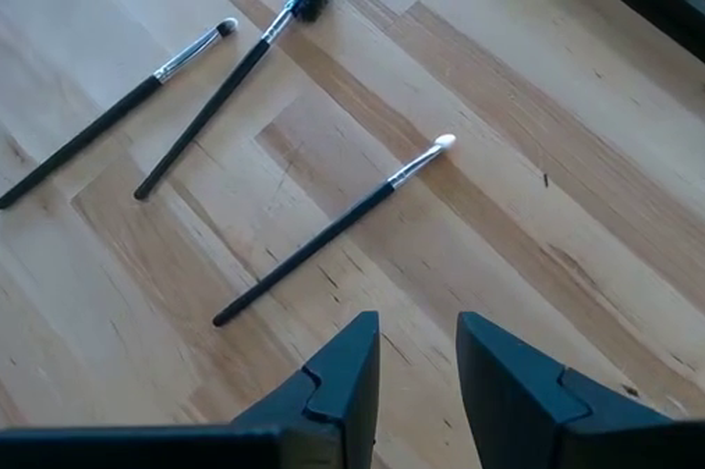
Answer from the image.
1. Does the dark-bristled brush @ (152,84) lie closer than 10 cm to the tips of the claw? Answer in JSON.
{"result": false}
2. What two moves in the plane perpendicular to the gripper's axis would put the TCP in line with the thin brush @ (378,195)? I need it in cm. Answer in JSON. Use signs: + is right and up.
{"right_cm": -1.2, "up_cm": 0.4}
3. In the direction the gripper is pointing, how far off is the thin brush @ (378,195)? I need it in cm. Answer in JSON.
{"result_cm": 11.8}
